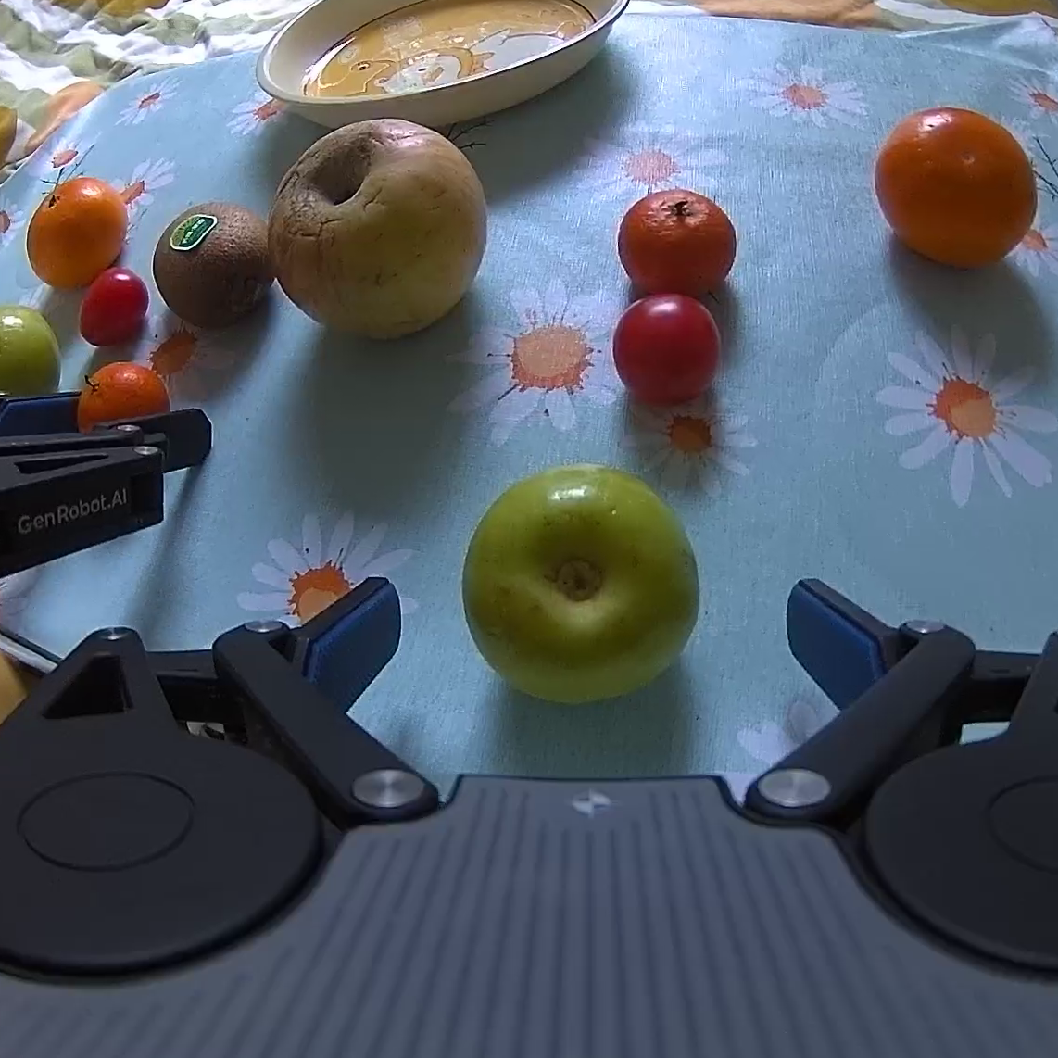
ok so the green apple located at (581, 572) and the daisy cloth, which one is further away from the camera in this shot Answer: The daisy cloth
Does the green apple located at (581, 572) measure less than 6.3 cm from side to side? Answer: Yes
